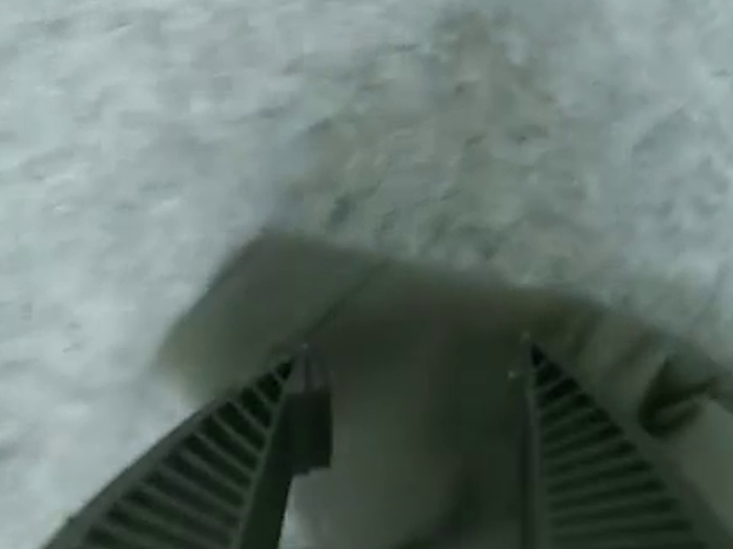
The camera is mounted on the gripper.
| the spot at 241,430 or the spot at 638,530 in front | the spot at 638,530 |
| the spot at 214,496 depth from viewpoint | 0.096 m |
| est. distance the spot at 214,496 to the spot at 210,478 | 0.003 m |
| measured distance the spot at 236,484 to the spot at 638,530 | 0.047 m |
| the spot at 236,484 z distance from camera | 0.099 m |
| the spot at 210,478 range from camera | 0.099 m |
